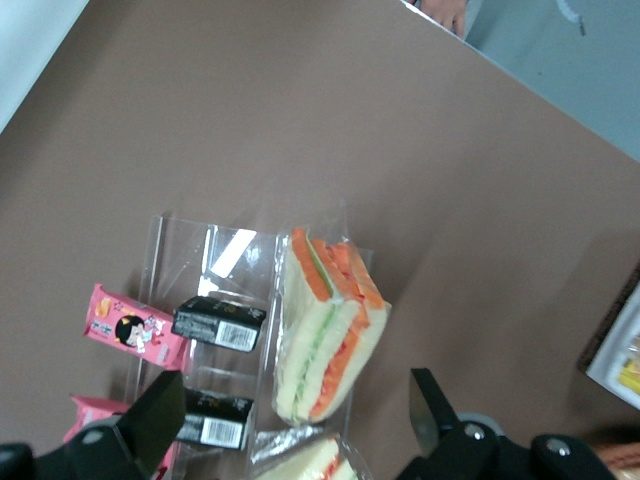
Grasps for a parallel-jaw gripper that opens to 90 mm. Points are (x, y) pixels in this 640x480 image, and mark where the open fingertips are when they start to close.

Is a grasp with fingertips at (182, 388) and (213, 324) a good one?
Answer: No

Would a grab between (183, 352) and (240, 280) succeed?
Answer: Yes

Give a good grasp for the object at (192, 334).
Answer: [[218, 348], [232, 294]]

